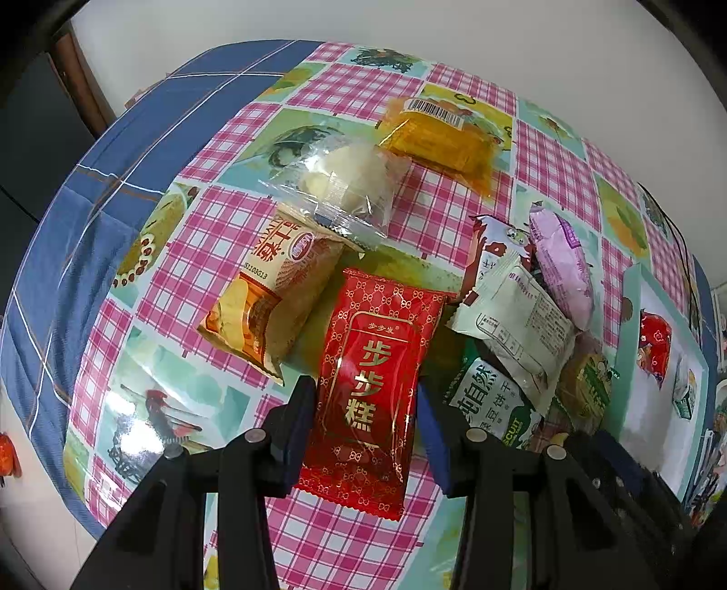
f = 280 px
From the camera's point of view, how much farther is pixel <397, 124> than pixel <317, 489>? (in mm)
72
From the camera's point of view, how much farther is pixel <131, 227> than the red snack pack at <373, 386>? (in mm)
66
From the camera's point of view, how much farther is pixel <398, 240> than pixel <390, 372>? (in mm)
74
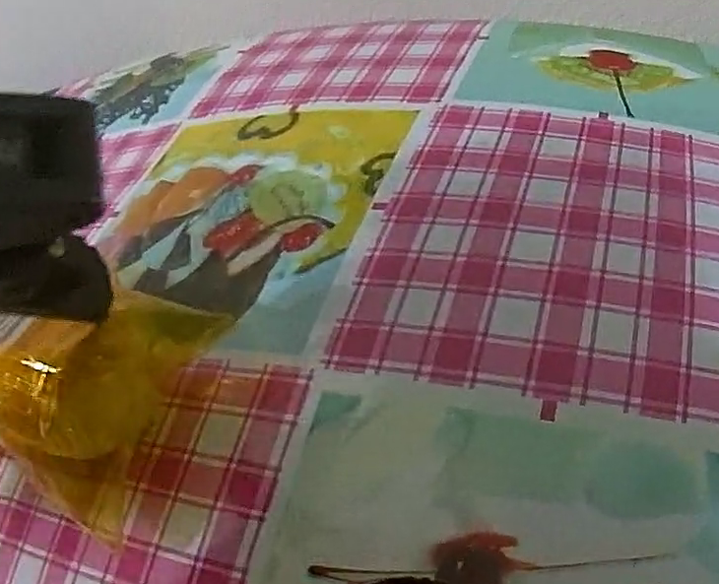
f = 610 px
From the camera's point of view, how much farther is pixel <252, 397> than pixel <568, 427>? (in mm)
29
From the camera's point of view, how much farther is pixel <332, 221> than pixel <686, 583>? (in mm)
96
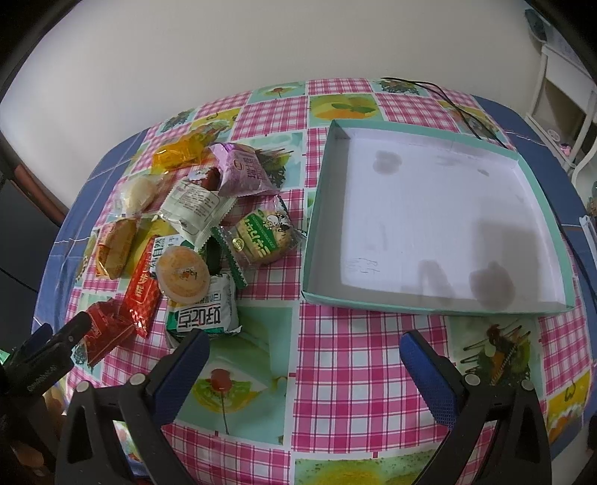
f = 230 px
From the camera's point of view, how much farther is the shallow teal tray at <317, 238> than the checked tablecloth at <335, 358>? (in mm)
40
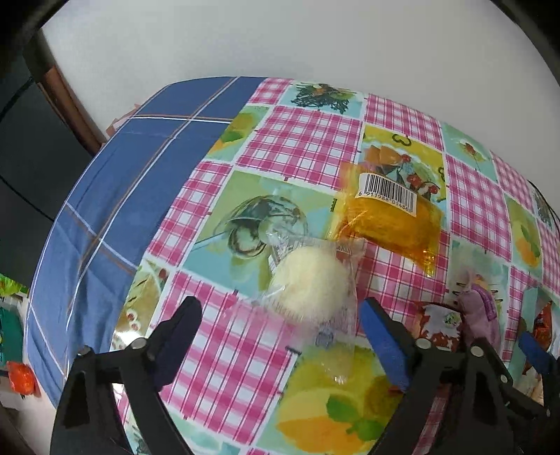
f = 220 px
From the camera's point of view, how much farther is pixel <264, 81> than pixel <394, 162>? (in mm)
83
